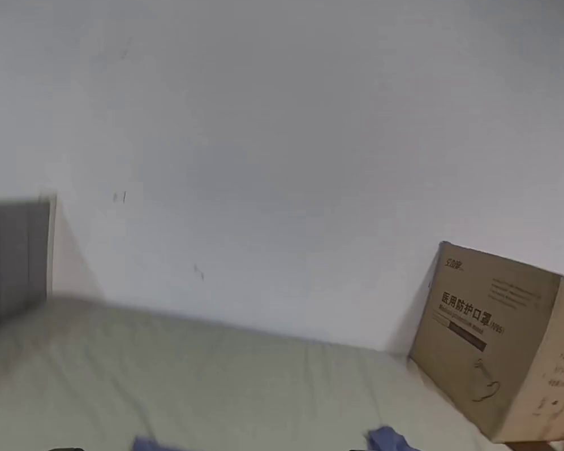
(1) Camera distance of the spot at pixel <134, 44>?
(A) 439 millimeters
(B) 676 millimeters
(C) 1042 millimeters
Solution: C
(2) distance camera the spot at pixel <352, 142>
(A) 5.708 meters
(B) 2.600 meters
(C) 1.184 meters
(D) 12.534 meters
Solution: C
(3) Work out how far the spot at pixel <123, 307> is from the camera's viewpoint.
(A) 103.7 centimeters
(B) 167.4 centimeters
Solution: A
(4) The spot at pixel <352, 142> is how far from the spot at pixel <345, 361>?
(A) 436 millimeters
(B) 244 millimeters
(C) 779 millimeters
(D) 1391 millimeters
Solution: C
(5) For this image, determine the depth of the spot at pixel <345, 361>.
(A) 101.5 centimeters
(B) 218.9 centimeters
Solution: A
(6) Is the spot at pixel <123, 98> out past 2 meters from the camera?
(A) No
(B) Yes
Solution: A
